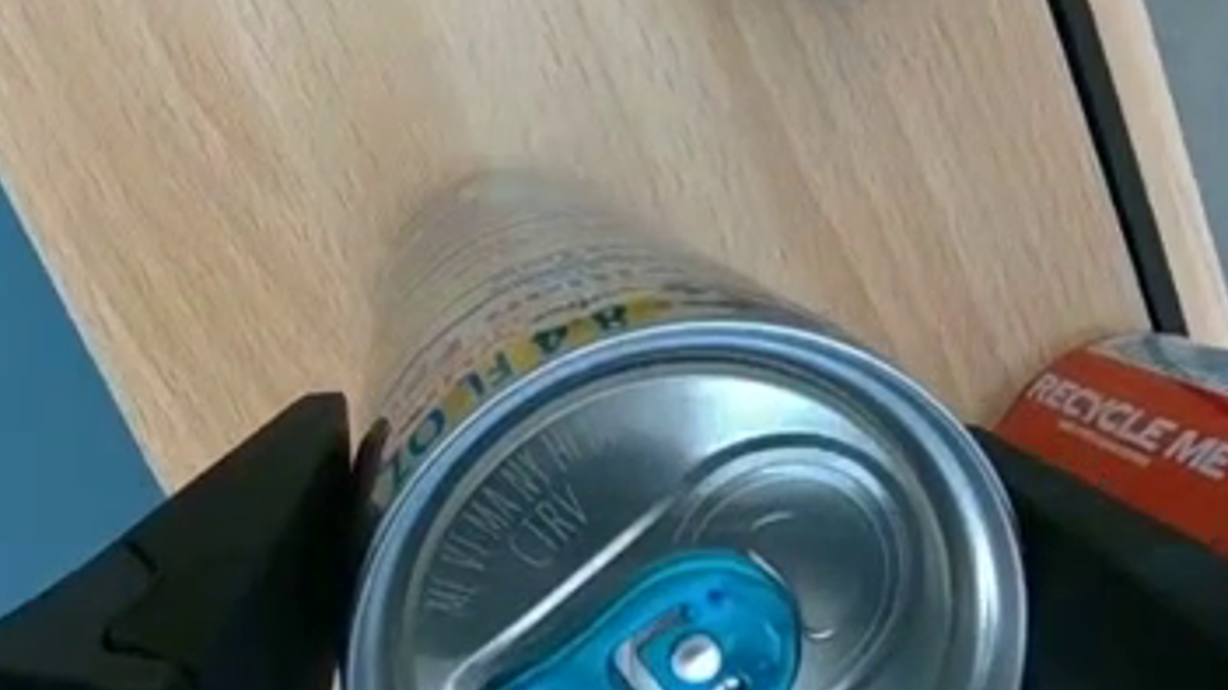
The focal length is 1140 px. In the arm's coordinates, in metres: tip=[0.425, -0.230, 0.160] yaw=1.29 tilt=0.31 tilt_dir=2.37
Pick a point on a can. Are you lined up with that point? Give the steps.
Can: at (683, 656)
Where the gripper would land: (661, 472)
Gap right in the image ≈ -0.006 m
Gap up in the image ≈ -0.006 m
Image right, in the arm's axes = (cos(yaw), sin(yaw)) = (cos(1.29), sin(1.29)) = (0.277, 0.961)
Image up, in the arm's axes = (-sin(yaw), cos(yaw)) = (-0.961, 0.277)
Move = gap right * image right + gap up * image up = -0.006 * (0.277, 0.961) + (-0.006) * (-0.961, 0.277) = (0.004, -0.007) m
Goal = tip + move = (0.425, -0.230) + (0.004, -0.007) = (0.429, -0.237) m
Length of the move = sqrt(0.004^2 + (-0.007)^2) = 0.008 m
Lined up (within 0.02 m)? 0.008 < 0.02, so yes
